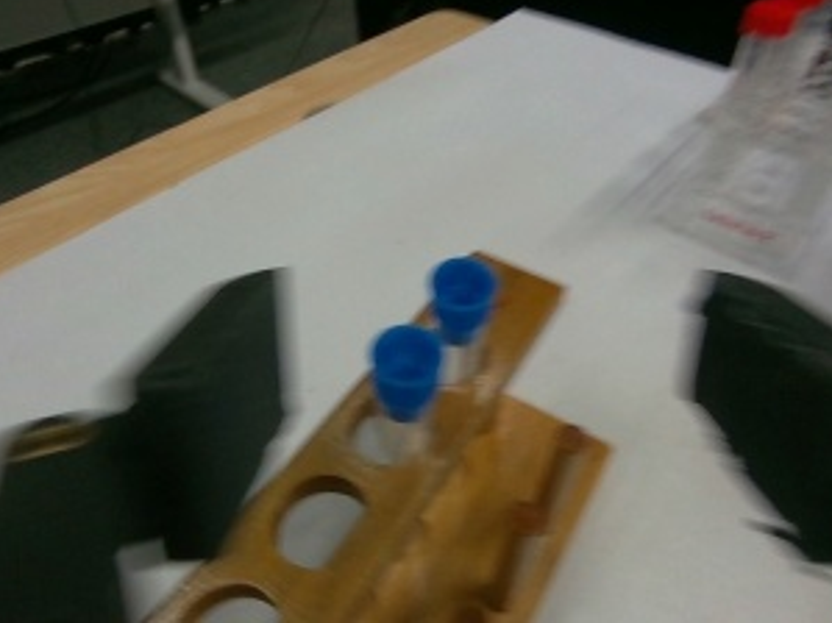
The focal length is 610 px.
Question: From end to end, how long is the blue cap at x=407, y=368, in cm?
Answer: about 2.2 centimetres

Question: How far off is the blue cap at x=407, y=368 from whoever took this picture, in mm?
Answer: about 133 millimetres

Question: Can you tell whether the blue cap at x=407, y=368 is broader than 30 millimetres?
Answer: no

